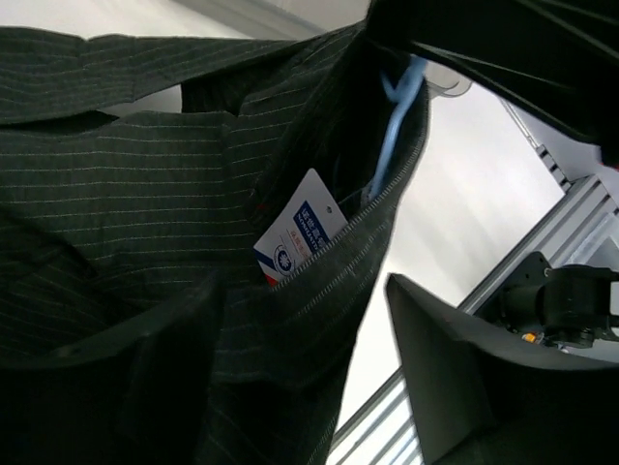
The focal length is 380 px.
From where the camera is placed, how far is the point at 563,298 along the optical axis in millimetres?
414

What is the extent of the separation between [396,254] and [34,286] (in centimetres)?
38.8

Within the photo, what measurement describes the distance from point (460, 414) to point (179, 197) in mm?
277

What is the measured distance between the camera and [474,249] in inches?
21.11

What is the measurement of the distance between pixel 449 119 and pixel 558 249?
0.27 m

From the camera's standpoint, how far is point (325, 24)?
0.42 meters

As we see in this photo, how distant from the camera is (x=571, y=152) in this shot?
635mm

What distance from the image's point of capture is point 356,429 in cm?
43.1

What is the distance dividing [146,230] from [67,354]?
0.787 ft

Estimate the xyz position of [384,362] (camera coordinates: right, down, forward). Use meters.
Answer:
(0.090, 0.154, 0.459)

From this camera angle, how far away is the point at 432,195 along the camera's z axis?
20.90 inches

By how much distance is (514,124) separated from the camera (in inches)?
24.05

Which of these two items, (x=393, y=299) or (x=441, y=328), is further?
(x=393, y=299)

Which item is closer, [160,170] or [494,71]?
[494,71]

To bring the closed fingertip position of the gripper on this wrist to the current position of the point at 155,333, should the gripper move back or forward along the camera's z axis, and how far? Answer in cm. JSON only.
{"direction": "back", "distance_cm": 6.4}

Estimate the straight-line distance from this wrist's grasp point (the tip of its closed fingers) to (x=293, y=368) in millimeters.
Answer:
32

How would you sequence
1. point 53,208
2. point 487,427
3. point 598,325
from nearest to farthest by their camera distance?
1. point 487,427
2. point 53,208
3. point 598,325

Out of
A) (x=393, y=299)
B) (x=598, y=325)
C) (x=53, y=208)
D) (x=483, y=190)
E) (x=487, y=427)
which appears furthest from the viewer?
(x=483, y=190)

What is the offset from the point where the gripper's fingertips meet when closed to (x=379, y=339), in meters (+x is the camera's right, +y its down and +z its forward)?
(0.086, 0.108, 0.314)

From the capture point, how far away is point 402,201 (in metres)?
0.51

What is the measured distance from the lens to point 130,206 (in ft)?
0.97

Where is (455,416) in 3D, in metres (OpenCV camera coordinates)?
(0.031, 0.039, 0.081)

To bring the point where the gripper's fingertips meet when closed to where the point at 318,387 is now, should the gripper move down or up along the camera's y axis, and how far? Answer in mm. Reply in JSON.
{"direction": "down", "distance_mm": 33}

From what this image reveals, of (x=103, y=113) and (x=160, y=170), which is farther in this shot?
(x=103, y=113)

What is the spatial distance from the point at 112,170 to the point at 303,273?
0.24 meters

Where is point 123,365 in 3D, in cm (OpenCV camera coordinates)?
(-3.4, 2.4, 6.8)

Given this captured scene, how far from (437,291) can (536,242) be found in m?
0.20
